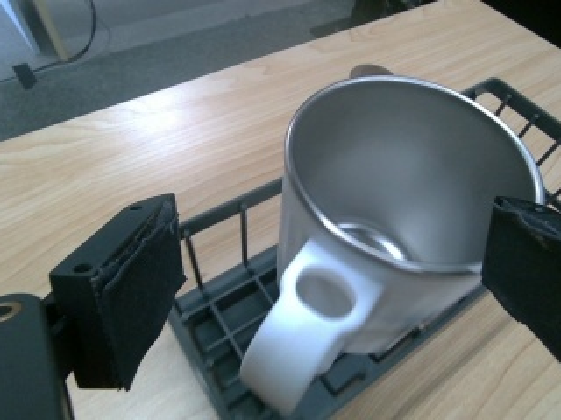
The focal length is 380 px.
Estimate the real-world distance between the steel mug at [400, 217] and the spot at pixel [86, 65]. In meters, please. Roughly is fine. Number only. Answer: 1.52
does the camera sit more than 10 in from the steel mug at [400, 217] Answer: No
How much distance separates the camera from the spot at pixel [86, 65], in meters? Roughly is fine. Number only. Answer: 1.39
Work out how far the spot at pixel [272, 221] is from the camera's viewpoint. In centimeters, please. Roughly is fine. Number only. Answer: 28
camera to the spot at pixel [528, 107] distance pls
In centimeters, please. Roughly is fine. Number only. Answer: 22
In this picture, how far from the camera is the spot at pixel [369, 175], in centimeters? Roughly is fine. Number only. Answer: 18
